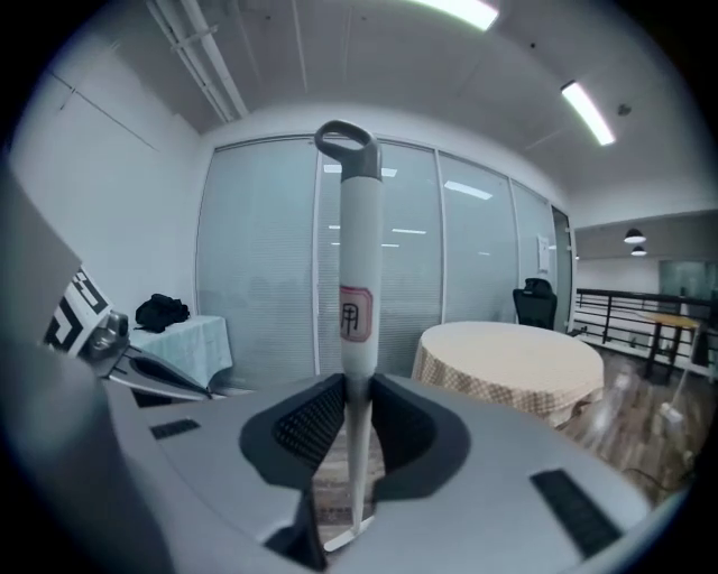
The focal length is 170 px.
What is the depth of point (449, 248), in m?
1.383
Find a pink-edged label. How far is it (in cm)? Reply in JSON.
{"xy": [355, 299], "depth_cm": 8.8}
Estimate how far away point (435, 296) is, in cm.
139.7
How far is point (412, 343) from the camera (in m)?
1.400
